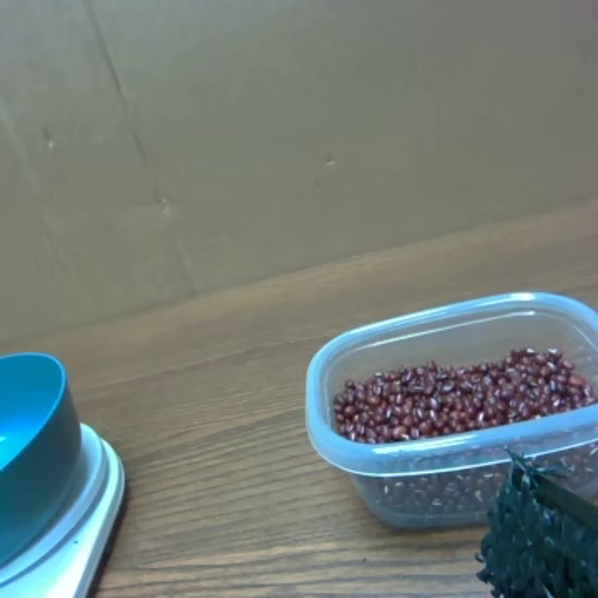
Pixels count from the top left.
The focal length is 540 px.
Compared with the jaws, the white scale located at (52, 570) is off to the left.
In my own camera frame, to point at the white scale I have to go down.
